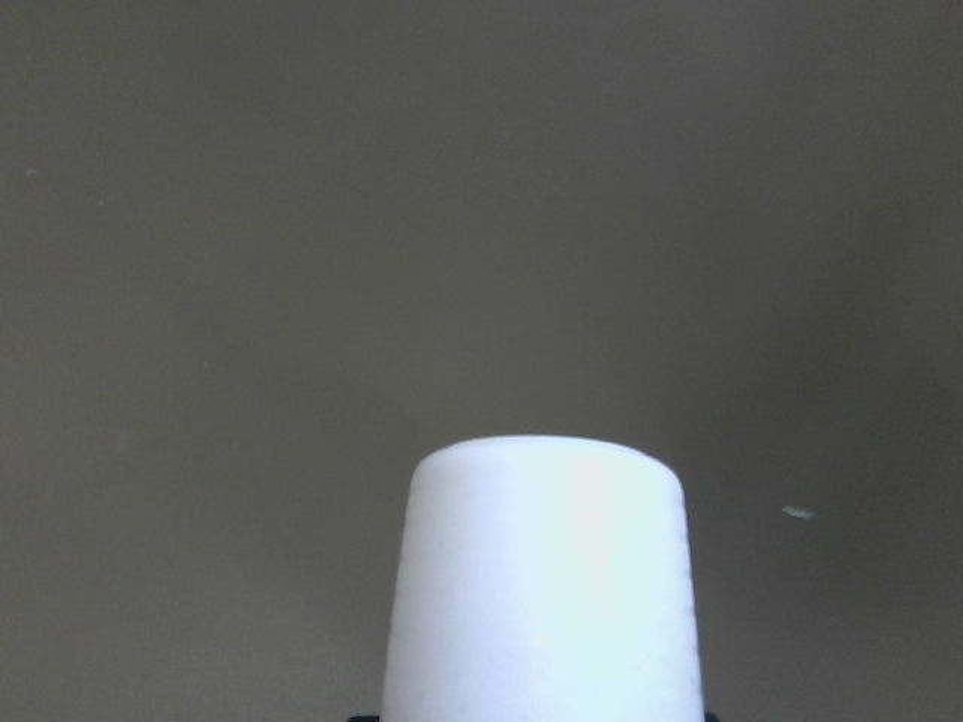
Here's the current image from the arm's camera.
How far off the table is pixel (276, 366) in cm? 0.0 cm
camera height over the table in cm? 20.9 cm
